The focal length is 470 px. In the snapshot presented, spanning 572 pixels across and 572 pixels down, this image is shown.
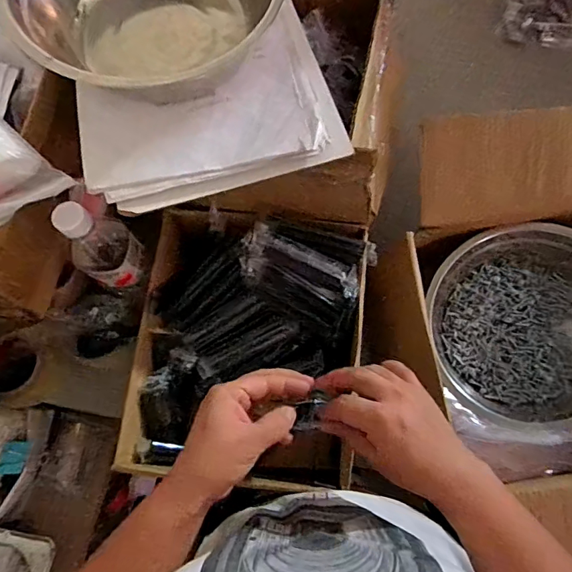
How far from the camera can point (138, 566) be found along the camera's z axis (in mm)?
341

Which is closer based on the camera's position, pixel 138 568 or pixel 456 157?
pixel 138 568

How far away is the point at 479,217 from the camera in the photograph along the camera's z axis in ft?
1.857

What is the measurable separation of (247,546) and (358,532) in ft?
0.290

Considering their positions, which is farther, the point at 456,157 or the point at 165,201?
the point at 456,157

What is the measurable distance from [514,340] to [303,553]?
413 mm

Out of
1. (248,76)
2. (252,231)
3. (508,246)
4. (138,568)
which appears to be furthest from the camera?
(508,246)

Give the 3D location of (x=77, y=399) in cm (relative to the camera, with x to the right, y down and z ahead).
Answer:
(-27.8, 15.3, 64.2)

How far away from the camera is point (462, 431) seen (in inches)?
20.80

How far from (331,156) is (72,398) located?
1.531 ft

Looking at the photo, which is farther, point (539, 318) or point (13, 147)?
point (539, 318)

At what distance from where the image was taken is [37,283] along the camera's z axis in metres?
0.522

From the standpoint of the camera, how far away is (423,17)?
0.887 metres

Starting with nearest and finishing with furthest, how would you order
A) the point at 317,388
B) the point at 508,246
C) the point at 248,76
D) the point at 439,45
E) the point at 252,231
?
the point at 317,388
the point at 248,76
the point at 252,231
the point at 508,246
the point at 439,45

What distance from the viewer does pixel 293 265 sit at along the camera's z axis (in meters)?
0.548

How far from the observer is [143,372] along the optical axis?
1.763 feet

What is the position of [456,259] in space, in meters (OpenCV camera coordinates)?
(0.220, -0.034, 0.587)

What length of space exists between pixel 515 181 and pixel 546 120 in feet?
0.242

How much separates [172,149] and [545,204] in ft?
1.450

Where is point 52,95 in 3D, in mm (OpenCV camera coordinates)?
(-237, -194, 513)

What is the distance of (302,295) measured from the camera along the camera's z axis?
0.562 metres

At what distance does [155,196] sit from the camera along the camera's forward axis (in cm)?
44.4

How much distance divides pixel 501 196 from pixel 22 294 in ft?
1.806
